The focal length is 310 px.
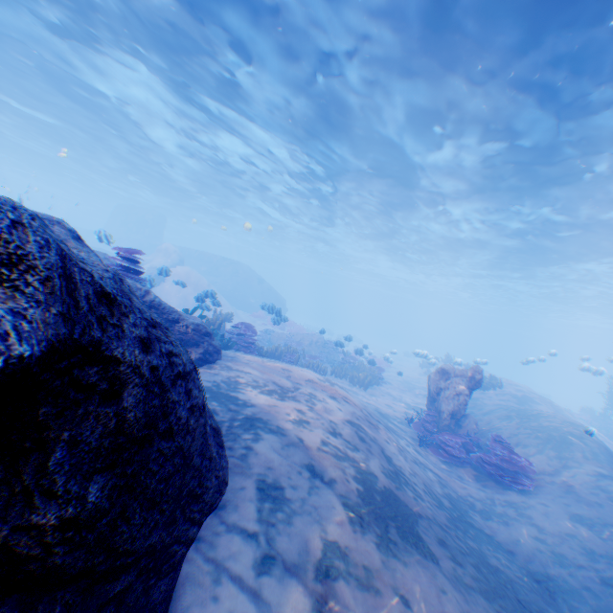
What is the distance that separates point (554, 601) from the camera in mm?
4746

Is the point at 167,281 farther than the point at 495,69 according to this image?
Yes

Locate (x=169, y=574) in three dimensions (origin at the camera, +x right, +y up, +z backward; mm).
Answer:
(-868, -1690, -1935)

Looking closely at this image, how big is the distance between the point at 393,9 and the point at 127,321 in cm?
1224

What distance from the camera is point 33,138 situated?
30.9 metres

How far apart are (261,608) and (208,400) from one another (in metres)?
3.06

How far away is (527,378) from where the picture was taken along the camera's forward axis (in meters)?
74.6

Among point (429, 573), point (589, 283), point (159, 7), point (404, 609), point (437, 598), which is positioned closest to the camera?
point (404, 609)

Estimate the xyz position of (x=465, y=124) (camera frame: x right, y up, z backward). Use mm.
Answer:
(6784, 7762, -13039)

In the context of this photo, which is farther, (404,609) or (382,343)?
(382,343)

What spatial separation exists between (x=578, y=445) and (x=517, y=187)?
13.5 metres

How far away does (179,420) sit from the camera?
1762 millimetres

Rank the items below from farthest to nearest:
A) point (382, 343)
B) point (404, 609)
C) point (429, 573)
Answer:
point (382, 343), point (429, 573), point (404, 609)

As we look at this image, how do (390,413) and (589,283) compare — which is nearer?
(390,413)

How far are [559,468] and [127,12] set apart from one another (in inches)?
847

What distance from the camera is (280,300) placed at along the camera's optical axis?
37156mm

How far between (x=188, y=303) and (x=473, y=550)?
22.8 meters

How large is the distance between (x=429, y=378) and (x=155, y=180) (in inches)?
1398

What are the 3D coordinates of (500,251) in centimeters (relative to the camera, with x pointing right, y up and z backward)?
(1752, 498, -2769)

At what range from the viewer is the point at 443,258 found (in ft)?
114

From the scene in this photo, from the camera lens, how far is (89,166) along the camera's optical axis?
35750 mm

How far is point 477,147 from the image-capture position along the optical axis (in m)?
14.4

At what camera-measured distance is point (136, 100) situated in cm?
1820
